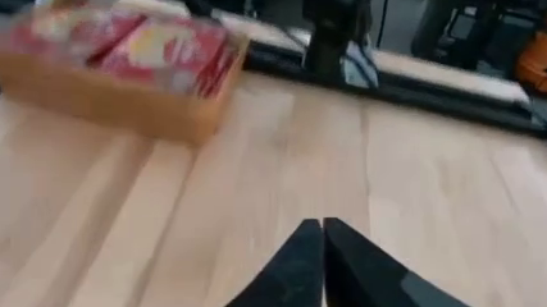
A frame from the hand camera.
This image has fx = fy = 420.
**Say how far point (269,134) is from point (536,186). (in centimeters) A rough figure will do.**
Looks like 35 centimeters.

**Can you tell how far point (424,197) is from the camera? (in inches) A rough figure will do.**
Roughly 18 inches.

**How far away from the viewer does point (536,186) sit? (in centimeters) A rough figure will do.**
The depth is 52 centimeters.

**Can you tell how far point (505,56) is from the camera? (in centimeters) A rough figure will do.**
Roughly 265 centimeters from the viewpoint.

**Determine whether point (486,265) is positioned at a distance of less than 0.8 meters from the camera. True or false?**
True

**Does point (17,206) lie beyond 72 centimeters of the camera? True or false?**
False

